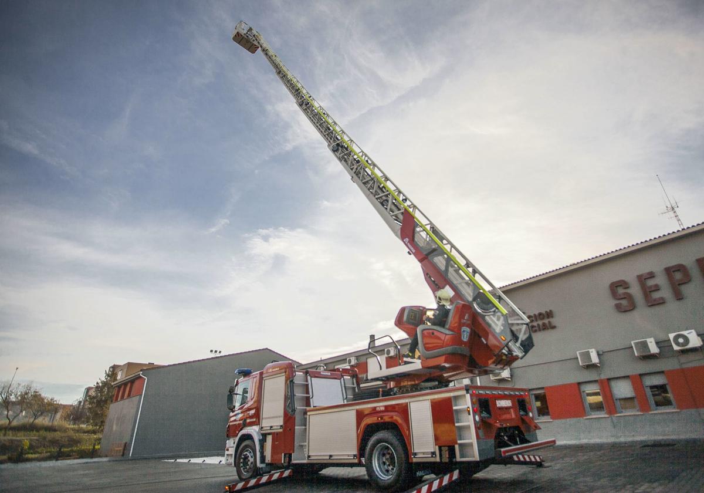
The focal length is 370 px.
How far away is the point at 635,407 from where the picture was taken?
1372 cm

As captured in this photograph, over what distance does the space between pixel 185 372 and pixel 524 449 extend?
2714cm

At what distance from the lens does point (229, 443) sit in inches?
424

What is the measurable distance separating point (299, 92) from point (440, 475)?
14818mm

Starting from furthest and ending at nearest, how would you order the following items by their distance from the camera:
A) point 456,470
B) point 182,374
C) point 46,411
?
point 46,411
point 182,374
point 456,470

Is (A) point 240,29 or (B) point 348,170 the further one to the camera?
(A) point 240,29

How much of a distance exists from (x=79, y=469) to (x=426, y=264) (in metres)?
19.9

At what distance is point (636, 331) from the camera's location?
46.0 feet

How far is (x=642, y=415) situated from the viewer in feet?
43.8

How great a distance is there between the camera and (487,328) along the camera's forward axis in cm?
723

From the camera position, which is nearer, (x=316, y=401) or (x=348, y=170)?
(x=316, y=401)

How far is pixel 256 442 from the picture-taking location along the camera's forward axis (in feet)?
30.8

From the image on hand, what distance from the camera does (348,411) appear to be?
25.3 feet

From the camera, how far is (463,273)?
8227 mm

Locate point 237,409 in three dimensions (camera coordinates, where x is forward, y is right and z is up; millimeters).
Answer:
(10922, -3406, -4860)

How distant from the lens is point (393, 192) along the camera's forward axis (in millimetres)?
10570

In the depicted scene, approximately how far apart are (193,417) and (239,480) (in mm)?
19749

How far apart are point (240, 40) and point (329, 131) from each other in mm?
10620

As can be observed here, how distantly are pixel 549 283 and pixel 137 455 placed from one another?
27.4 metres

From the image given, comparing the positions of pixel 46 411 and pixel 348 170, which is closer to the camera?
pixel 348 170

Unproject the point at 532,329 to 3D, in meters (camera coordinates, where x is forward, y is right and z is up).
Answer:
(16.88, 8.35, -3.83)

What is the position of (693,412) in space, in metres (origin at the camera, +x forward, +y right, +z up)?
(12.37, 11.55, -5.60)

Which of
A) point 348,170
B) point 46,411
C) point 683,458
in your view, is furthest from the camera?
point 46,411
